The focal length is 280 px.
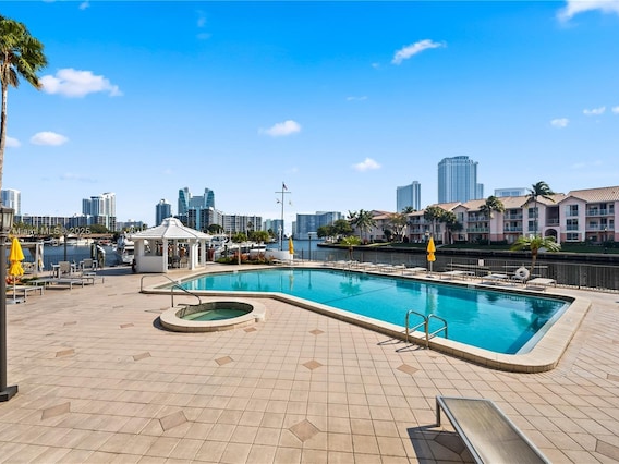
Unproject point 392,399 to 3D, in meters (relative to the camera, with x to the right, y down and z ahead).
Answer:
(1.22, 2.47, 4.21)

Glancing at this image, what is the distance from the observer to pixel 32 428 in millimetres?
3428

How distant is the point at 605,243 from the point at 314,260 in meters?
43.4

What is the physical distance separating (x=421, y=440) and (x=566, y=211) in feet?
192

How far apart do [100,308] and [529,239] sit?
22382 millimetres

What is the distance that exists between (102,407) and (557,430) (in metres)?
5.96

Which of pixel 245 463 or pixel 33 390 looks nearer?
pixel 245 463

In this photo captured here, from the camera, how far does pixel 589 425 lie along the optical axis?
375cm

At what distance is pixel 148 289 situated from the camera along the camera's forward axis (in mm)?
11880

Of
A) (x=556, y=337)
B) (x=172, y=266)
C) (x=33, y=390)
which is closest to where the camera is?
(x=33, y=390)

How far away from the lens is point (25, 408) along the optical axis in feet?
12.5

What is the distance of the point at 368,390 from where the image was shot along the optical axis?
4.44m

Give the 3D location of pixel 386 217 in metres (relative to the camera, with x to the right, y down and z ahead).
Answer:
(20.84, -3.98, 78.34)

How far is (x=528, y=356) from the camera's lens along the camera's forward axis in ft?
18.3

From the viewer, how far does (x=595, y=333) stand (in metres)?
7.28

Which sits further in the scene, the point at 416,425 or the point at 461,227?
the point at 461,227

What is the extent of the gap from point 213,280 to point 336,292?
7.42 m

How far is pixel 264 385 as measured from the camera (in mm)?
4552

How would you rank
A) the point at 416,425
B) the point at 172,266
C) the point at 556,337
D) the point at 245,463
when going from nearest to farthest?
the point at 245,463, the point at 416,425, the point at 556,337, the point at 172,266

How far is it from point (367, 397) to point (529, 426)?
1.98 m

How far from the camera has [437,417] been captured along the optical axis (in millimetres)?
3608

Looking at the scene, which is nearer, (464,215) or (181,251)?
(181,251)

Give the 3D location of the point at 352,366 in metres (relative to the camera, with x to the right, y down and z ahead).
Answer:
(0.79, 2.52, 5.31)
